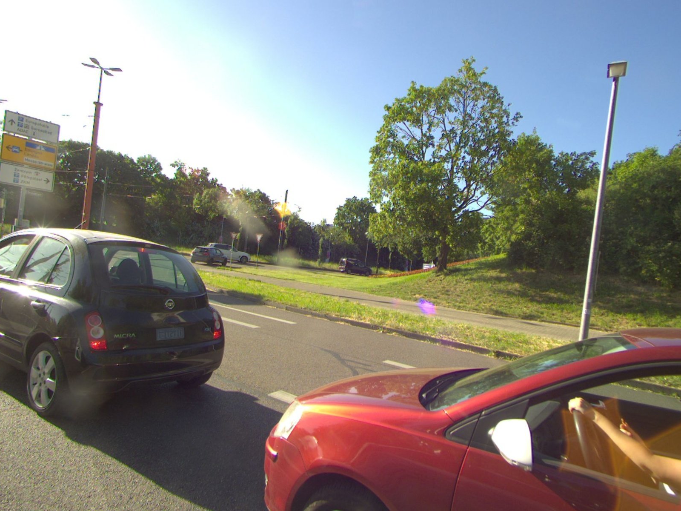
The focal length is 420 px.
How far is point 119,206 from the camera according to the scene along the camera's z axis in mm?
64536

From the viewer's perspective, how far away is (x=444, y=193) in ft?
79.8

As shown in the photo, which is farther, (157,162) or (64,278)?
(157,162)

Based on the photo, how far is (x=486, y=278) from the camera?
2147 cm

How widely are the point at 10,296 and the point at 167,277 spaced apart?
4.57 ft

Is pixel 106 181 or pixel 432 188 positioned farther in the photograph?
pixel 106 181

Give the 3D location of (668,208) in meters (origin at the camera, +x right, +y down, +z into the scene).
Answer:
(14.94, -2.04, 19.36)

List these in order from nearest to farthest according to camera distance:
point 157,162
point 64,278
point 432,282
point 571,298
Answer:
point 64,278 → point 571,298 → point 432,282 → point 157,162

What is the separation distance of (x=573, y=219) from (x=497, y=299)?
18.6 feet

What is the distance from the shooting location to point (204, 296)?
441 centimetres

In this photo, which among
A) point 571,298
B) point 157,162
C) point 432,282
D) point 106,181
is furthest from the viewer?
point 157,162

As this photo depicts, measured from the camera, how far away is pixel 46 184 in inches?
815

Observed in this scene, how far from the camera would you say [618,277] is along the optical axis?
18.2 metres

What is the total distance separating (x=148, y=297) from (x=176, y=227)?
71.8 meters

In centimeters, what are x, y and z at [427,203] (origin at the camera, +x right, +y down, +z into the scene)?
(437, -249, 2116)

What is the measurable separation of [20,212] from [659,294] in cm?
7798

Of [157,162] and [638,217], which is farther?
[157,162]

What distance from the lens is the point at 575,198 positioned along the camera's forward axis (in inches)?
792

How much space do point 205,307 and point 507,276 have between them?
1936 centimetres

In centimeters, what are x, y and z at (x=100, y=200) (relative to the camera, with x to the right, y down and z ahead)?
(-3597, -792, 6284)

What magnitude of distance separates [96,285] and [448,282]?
20418 millimetres

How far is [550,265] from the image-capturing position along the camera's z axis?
20312mm

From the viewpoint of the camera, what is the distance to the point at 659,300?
53.1 feet
